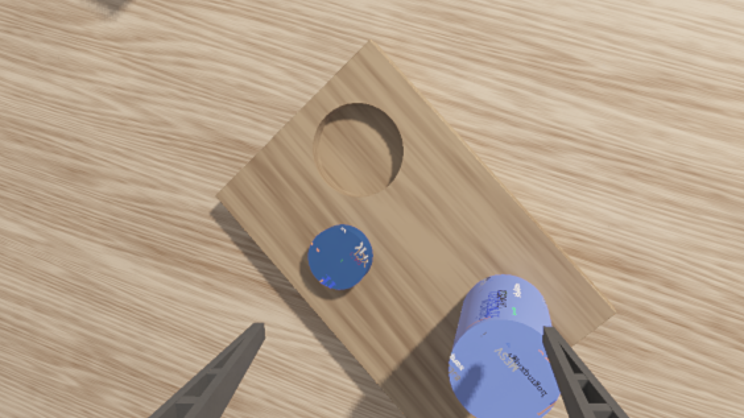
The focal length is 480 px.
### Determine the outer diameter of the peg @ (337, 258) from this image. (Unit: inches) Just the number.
1.2

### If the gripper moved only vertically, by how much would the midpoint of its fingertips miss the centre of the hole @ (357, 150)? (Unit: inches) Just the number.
2.7

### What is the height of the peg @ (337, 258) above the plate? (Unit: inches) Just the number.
0.4

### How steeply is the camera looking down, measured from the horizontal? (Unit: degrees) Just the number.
72

